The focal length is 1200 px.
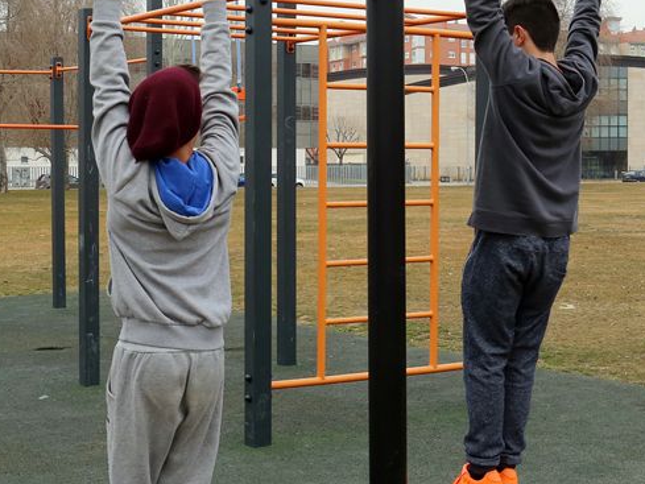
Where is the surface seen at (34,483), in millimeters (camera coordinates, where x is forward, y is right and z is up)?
(4971, -1197, -1004)

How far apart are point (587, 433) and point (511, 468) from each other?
2198mm

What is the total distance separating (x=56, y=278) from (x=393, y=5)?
7775mm

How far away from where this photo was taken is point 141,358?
2.90 m

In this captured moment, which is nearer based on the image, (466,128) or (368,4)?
(368,4)

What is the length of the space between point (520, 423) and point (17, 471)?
241 cm

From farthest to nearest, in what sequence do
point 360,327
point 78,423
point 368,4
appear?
1. point 360,327
2. point 78,423
3. point 368,4

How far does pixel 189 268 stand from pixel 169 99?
0.43m

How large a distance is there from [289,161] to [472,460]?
3061 millimetres

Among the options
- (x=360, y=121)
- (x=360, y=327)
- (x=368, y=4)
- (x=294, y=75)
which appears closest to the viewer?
(x=368, y=4)

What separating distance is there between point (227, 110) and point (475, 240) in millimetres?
996

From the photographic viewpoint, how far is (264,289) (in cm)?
557

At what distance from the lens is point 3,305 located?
1128 cm

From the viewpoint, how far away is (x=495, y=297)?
11.9 ft

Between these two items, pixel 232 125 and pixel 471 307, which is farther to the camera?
pixel 471 307

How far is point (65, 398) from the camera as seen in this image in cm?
677

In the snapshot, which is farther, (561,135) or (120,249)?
(561,135)

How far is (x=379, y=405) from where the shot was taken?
3.39 meters

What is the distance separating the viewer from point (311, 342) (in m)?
9.03

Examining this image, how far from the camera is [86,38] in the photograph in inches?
272

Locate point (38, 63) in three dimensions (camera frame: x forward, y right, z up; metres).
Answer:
(40.51, -9.64, 6.05)

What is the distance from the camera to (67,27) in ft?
137

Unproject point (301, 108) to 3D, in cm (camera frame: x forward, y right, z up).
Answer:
(5783, -103, 643)
